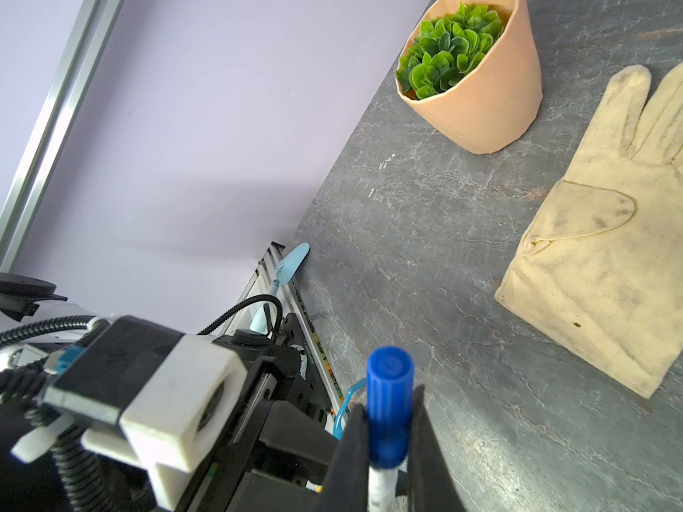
Prompt: The blue cap at (x=390, y=367) stays put while the glove is moved to it. Is that move closer to the camera or farther from the camera?
[A] closer [B] farther
Response: A

Prompt: which direction in depth does the blue cap at (x=390, y=367) travel to get to the plant pot at (x=484, y=112): farther from the camera or closer to it?
[A] closer [B] farther
Response: B

Prompt: If the glove stays put, which way does the blue cap at (x=390, y=367) go to reach it, right or left?
[A] left [B] right
Response: B

Prompt: Along the horizontal axis of the image, is the glove left or right of the plant pot at (x=484, y=112)?
[A] left [B] right
Response: B

Prompt: Relative to the photo, should the glove be pushed down or up so it arrives at the plant pot at (x=484, y=112)?
[A] down [B] up
Response: B

Prompt: For grasp planning: is the width of the blue cap at (x=390, y=367) less than 2.9 centimetres?
[A] Yes [B] No
Response: A

Prompt: Take the blue cap at (x=390, y=367) as the reference point: in the frame, is the plant pot at (x=484, y=112) up or down from it?
[A] down [B] up
Response: B

